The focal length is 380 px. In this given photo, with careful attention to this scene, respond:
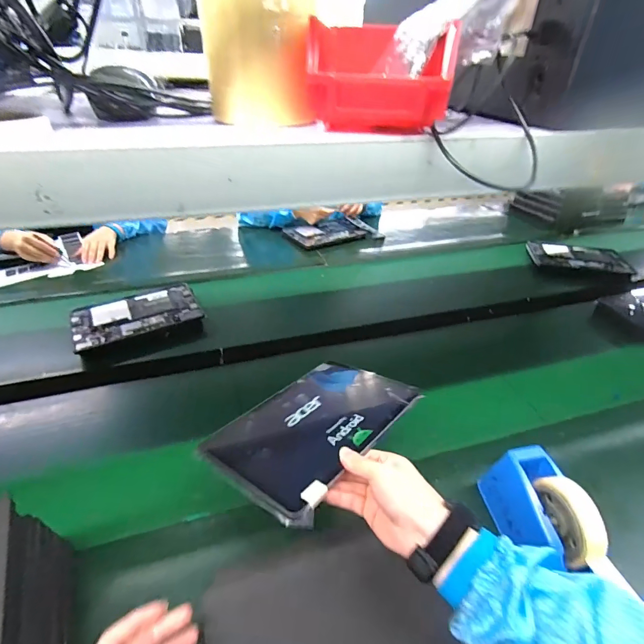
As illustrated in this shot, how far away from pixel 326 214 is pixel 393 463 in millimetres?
1016

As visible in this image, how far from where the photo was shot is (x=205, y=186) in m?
0.273

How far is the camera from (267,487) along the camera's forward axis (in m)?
0.390

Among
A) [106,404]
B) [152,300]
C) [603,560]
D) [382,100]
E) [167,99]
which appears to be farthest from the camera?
[152,300]

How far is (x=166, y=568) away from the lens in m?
0.467

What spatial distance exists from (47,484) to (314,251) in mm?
830

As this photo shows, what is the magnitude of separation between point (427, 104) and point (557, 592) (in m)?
0.364

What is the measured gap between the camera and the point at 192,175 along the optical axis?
0.264 meters

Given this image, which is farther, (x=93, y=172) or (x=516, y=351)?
(x=516, y=351)

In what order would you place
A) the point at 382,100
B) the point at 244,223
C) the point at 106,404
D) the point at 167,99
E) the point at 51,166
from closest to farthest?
the point at 51,166, the point at 382,100, the point at 167,99, the point at 106,404, the point at 244,223

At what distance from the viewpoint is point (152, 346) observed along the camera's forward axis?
0.801 metres

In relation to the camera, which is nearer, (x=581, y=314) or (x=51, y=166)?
(x=51, y=166)

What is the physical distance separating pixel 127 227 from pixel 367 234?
75.8 cm

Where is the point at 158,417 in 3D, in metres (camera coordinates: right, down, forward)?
(-0.296, 0.172, 0.693)

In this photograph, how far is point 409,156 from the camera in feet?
1.003

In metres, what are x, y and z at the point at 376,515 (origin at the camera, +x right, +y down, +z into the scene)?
(0.054, 0.190, 0.378)

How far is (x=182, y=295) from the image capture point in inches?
35.11

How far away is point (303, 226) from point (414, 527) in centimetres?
108.6

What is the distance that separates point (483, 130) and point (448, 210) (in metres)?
1.460

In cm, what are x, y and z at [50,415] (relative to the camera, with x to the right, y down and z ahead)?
(-47.2, 16.3, 66.6)

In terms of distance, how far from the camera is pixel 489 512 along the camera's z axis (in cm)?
51.7

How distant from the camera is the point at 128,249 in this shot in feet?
4.024
